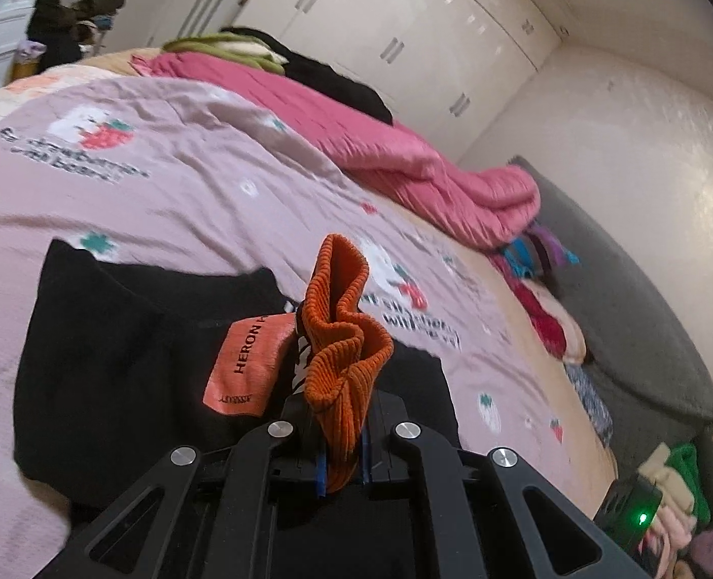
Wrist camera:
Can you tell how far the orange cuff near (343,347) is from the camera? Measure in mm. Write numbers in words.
eighty-six millimetres

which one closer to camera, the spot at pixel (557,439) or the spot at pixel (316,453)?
the spot at pixel (316,453)

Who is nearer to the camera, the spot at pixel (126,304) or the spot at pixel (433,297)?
the spot at pixel (126,304)

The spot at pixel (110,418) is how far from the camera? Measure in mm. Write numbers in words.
one hundred thirty-four millimetres

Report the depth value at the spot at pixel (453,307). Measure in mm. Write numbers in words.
six hundred fifty-two millimetres

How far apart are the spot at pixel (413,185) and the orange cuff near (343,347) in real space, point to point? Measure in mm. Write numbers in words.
one thousand thirty-three millimetres

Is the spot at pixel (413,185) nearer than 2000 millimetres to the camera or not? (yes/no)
yes

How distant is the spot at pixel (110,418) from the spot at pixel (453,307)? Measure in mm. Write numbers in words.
six hundred thirty-one millimetres

